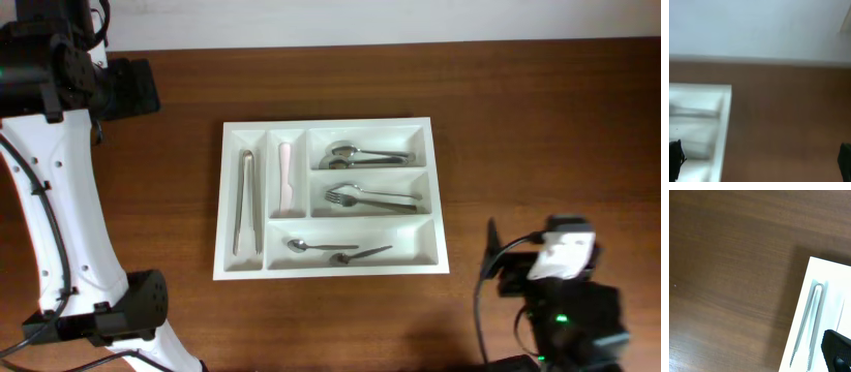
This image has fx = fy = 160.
How far left/right must the TCP travel to sit in line with the tray located at (836, 316)? Tell me briefly.

Around 22.9 centimetres to the right.

Distance from the jaw tips to the tray located at (836, 316) along the approach axis? Tell me briefly.

Approximately 26.2 centimetres.

